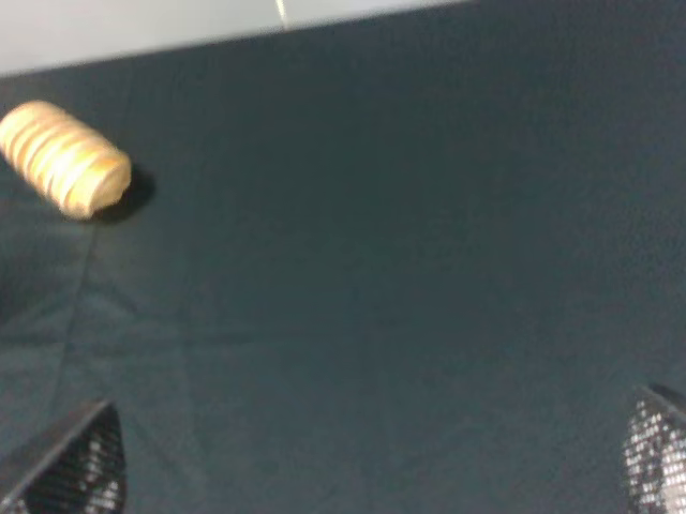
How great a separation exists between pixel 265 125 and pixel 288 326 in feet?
0.710

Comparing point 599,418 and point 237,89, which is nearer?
point 599,418

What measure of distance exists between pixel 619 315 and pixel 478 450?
0.125 meters

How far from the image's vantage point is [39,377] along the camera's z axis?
0.430m

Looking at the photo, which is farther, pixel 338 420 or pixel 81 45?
pixel 81 45

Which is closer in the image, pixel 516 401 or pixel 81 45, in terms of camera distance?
pixel 516 401

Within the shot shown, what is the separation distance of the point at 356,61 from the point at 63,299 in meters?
0.337

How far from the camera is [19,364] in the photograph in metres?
0.439

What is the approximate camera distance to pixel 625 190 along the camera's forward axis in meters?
0.464

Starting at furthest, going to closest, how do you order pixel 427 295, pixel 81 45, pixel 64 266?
pixel 81 45 > pixel 64 266 > pixel 427 295

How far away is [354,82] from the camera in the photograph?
593mm

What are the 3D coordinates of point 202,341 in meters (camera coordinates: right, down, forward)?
(-0.094, 0.054, 0.438)

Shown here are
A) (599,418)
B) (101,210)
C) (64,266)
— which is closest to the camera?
(599,418)

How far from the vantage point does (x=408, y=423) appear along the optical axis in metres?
0.380

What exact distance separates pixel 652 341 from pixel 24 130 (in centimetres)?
48.8

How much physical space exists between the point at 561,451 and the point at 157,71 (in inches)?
20.38

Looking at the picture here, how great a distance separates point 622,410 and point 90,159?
1.355ft

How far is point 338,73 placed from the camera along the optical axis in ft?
1.985

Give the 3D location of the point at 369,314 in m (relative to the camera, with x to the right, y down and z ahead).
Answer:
(0.019, 0.035, 0.431)

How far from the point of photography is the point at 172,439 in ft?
1.301

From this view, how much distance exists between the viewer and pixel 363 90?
58.3cm

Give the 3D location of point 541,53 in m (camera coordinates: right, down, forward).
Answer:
(0.178, -0.185, 0.577)

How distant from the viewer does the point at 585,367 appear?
385 millimetres
